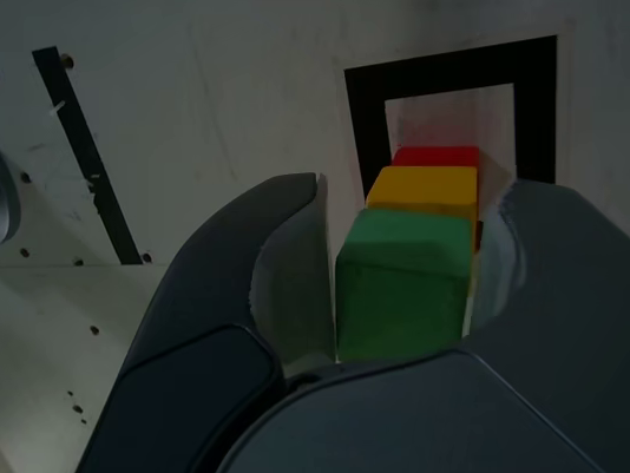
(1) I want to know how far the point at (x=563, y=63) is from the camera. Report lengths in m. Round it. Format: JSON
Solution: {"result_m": 0.20}
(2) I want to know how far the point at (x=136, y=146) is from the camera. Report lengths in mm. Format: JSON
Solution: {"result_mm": 288}
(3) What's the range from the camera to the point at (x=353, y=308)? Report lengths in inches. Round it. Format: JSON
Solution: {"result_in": 5}
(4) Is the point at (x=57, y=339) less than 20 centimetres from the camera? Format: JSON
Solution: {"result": false}
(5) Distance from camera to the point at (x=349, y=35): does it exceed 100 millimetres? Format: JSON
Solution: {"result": true}
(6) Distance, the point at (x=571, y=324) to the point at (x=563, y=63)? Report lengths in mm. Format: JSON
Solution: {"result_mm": 179}
